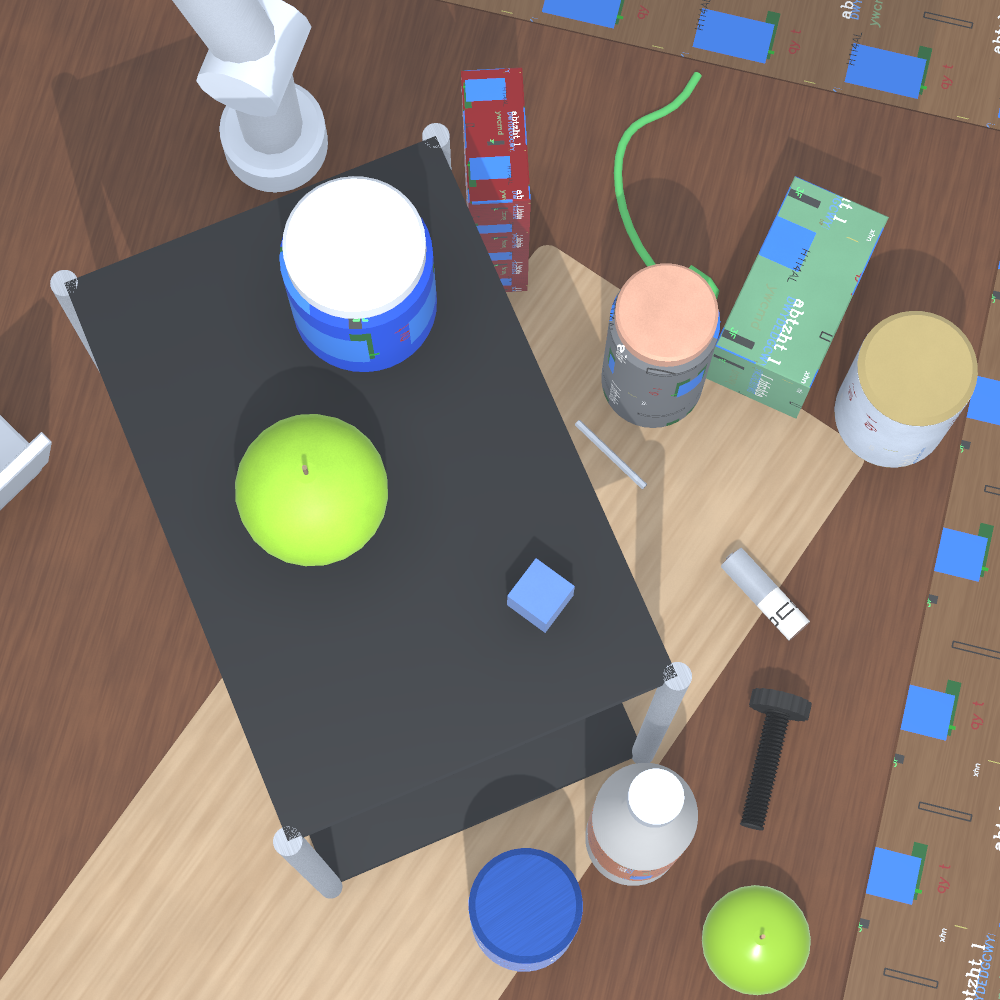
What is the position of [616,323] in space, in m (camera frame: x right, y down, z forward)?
(0.070, -0.106, 1.401)

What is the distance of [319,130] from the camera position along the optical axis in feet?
5.078

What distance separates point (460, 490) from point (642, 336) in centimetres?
23.1

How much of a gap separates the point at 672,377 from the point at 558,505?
23.4 cm

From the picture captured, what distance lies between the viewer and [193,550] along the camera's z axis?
1.203 m

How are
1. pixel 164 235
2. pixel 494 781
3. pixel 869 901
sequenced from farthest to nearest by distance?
1. pixel 869 901
2. pixel 164 235
3. pixel 494 781

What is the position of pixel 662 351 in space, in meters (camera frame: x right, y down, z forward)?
(0.097, -0.089, 1.392)

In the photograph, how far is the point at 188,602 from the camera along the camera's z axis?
1.507 meters

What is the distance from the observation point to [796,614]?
1.486 meters

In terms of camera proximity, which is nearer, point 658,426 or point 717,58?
point 658,426

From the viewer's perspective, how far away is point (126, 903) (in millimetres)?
1460

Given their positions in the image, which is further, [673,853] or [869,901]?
[869,901]

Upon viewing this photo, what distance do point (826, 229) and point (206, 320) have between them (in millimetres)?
452

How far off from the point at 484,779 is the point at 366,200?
461mm

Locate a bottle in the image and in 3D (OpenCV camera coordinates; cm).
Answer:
[640, 823], at (7.6, 17.5, 125.8)

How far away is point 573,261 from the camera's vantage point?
156.1 cm

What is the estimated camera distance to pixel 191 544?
1.204 meters

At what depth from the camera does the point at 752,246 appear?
61.59 inches
